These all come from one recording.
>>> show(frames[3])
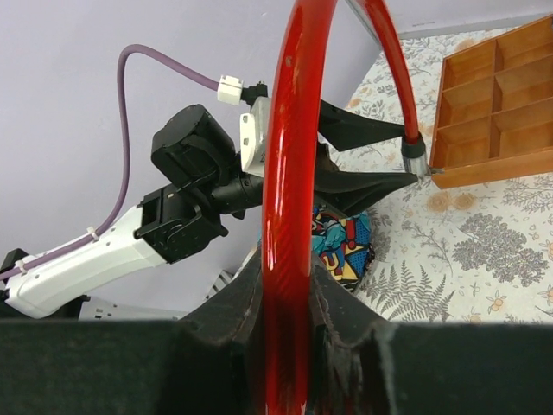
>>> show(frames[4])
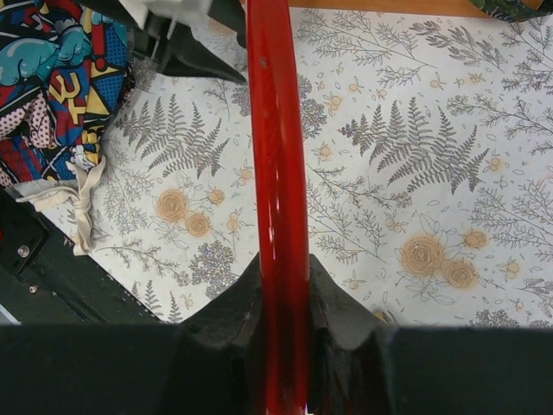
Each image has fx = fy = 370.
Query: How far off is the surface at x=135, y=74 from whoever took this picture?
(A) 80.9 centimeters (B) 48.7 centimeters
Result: B
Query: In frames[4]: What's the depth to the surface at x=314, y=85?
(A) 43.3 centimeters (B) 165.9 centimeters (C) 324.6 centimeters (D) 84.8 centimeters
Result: A
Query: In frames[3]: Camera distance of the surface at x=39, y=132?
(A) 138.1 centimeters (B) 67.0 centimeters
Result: B
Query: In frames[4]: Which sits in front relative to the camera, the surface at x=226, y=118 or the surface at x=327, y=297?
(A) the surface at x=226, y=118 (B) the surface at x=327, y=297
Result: B
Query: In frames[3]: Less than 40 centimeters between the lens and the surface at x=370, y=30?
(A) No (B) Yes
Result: A
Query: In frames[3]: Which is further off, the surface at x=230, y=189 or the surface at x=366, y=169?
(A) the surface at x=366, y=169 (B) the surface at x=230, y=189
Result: A
